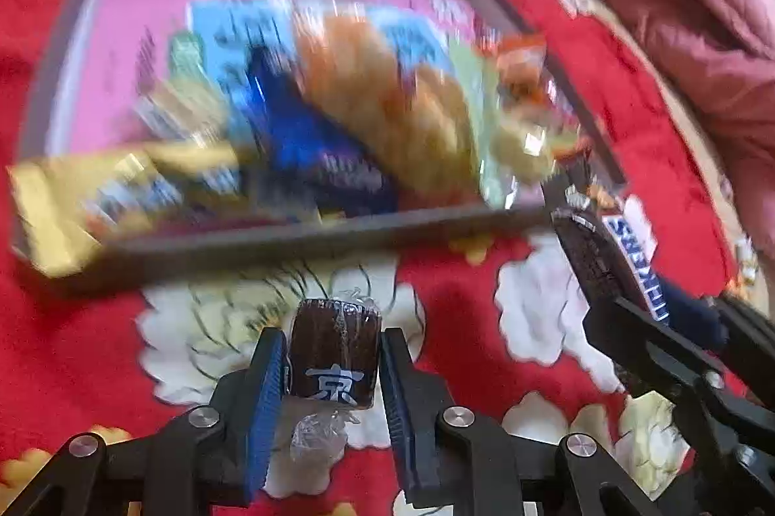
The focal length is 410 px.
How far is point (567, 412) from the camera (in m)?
0.157
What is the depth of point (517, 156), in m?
0.174
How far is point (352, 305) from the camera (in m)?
0.112
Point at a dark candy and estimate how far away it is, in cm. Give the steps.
Location: (336, 354)
Opposite edges: (327, 400), (339, 300)
Size in the image = √((339 − 327)² + (400 − 300)²) = 101 px
Physical size ≈ 2.8 cm
Depth = focal length × physical size / size in the image = 410 × 2.8 / 101 = 11.4 cm
